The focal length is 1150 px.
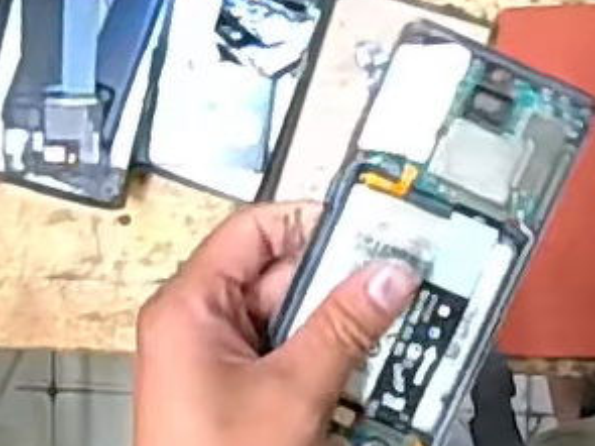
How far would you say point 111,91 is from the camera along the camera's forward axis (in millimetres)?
695

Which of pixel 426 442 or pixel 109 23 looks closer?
pixel 426 442

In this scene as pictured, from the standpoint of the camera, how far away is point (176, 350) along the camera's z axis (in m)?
0.376

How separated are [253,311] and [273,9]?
0.321 metres

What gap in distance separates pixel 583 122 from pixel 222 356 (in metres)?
0.146

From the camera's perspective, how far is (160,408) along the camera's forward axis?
0.375 meters

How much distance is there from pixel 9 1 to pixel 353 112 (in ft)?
0.731

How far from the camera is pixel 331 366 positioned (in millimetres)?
378

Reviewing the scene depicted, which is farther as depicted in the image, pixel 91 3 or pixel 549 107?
pixel 91 3

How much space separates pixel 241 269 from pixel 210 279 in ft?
0.043

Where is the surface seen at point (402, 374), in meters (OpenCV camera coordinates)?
(0.037, 0.053, 0.404)

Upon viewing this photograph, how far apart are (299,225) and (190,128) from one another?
29.6 cm

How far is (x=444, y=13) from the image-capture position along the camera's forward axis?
0.688 m

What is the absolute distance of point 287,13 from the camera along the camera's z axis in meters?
0.688

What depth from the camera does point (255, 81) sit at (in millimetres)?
688

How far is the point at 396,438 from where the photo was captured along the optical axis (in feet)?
1.340

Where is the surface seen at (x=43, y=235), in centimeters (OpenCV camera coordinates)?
(-16.3, 0.8, 74.2)

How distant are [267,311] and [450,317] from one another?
0.213ft

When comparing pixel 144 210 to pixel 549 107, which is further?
pixel 144 210

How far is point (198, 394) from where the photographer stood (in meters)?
0.370

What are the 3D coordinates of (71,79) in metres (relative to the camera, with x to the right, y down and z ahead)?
(-0.137, -0.087, 0.700)
